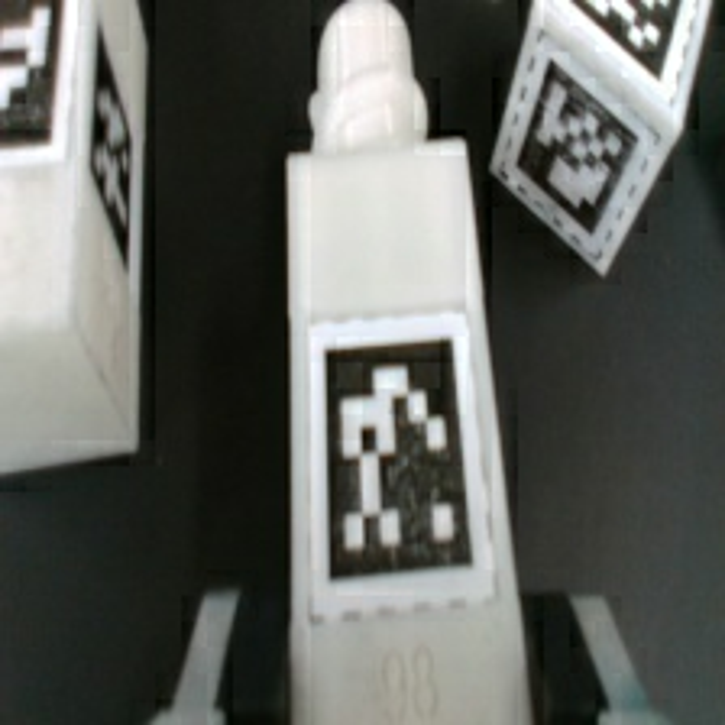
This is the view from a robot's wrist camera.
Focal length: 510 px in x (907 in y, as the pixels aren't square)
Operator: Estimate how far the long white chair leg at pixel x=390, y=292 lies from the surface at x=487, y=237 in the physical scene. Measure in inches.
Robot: Roughly 2.1in in a straight line.
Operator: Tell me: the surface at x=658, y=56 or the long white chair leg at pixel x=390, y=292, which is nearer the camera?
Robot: It looks like the long white chair leg at pixel x=390, y=292 is nearer.
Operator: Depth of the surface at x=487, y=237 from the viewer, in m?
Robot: Looks like 0.125m.
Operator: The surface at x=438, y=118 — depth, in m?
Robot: Its depth is about 0.134m.
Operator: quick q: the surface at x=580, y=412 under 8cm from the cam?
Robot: Nope.
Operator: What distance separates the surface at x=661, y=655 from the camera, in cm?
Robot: Around 10.3cm.
